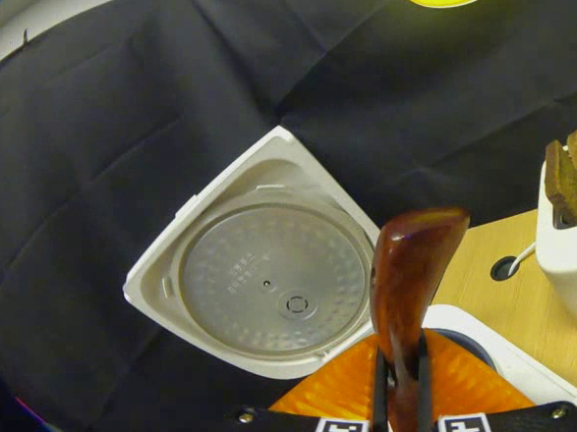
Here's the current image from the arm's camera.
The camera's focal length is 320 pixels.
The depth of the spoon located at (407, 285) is 3.6 inches.
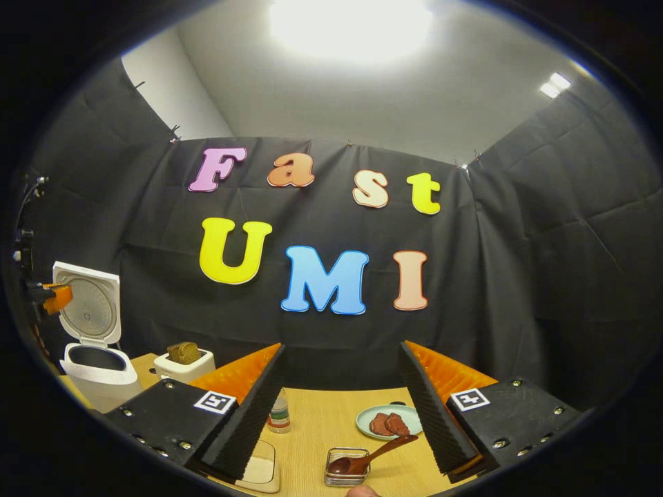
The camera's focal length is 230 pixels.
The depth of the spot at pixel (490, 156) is 36.5 inches.
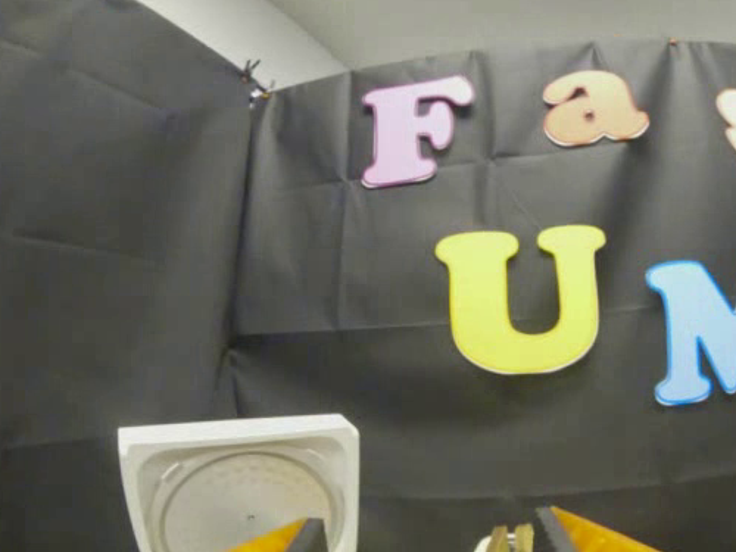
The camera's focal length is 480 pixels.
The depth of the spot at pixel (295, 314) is 43.8 inches.
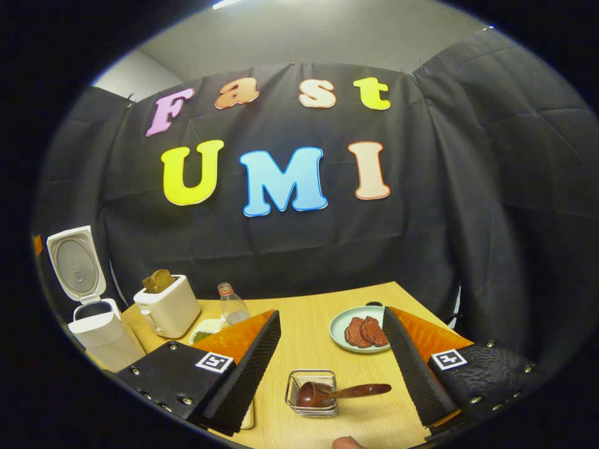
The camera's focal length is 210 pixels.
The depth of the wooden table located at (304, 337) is 17.7 inches.
